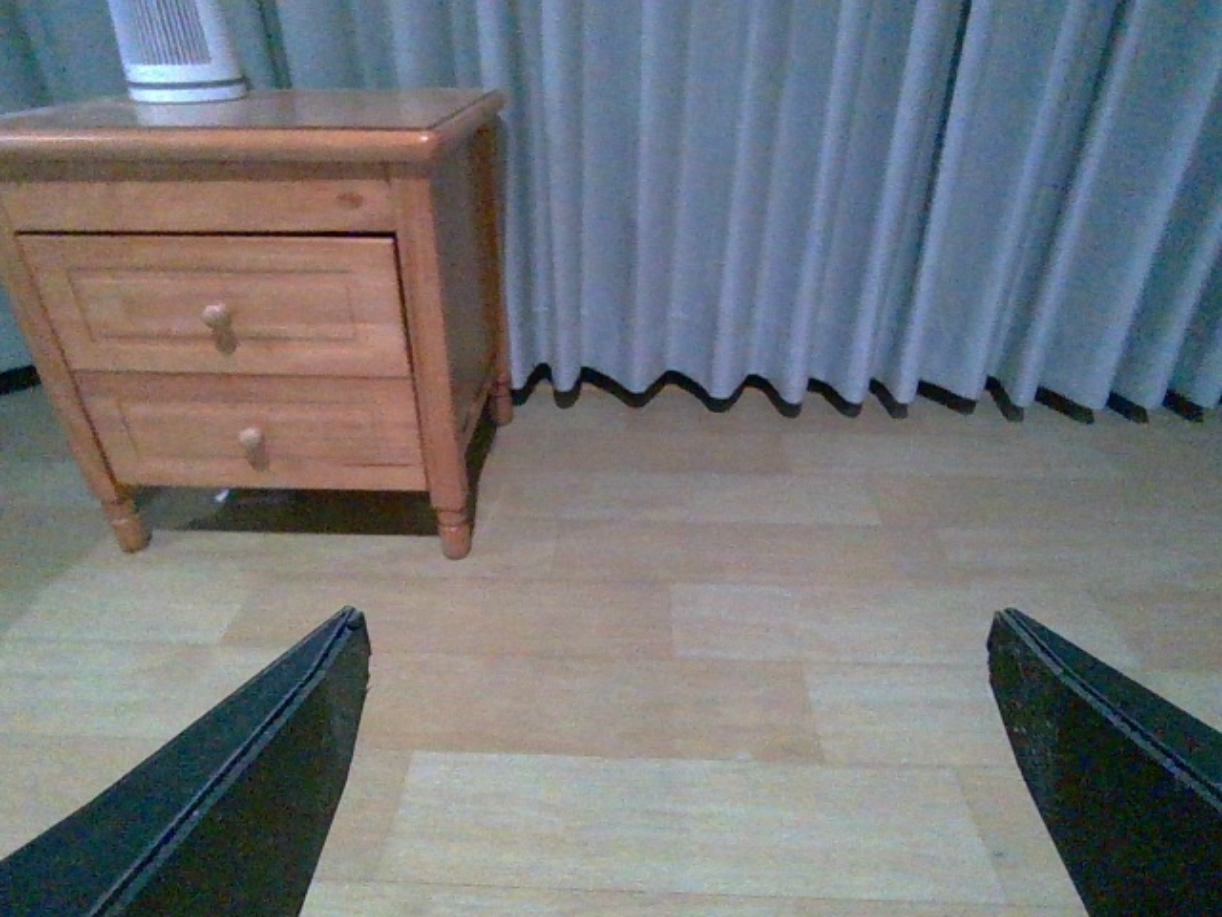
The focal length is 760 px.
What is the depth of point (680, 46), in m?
0.973
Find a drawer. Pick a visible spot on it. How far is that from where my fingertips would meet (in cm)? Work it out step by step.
Where the fingertips would meet: pixel (671, 638), depth ≈ 10.0 cm
Drawer: pixel (149, 304), depth ≈ 77.6 cm
Ahead = object depth − fingertip depth = 77.6 − 10.0 = 67.6 cm
Right of the fingertips ≈ -48.3 cm
Down from the fingertips ≈ -19.0 cm
Distance = √(ahead² + right² + down²) = √(67.6² + (-48.3)² + (-19.0)²) = 85.2 cm
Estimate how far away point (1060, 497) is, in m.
1.124
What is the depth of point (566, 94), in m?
0.992
